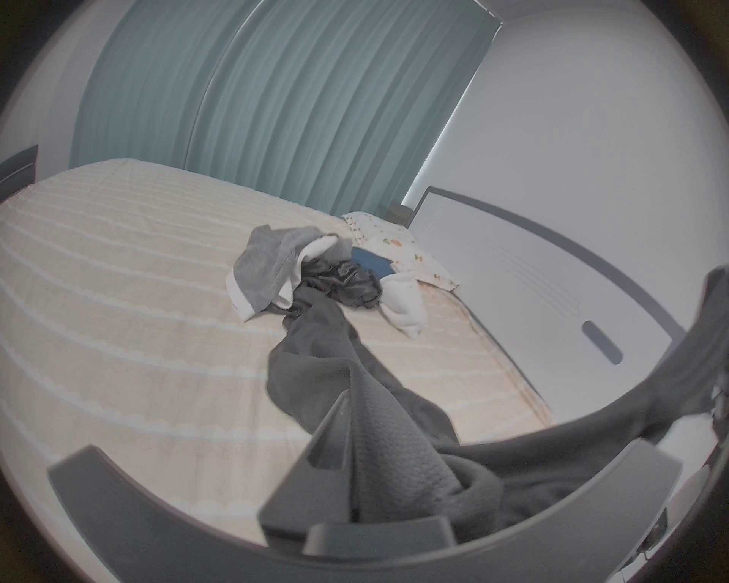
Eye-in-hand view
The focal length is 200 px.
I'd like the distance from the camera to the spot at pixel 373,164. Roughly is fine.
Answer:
About 1373 millimetres
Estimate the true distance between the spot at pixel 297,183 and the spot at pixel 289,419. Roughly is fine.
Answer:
About 1515 millimetres
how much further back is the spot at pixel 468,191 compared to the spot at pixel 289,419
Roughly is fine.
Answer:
About 718 millimetres
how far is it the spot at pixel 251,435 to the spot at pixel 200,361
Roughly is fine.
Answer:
About 111 millimetres
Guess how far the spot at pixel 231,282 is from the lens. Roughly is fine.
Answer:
About 310 millimetres
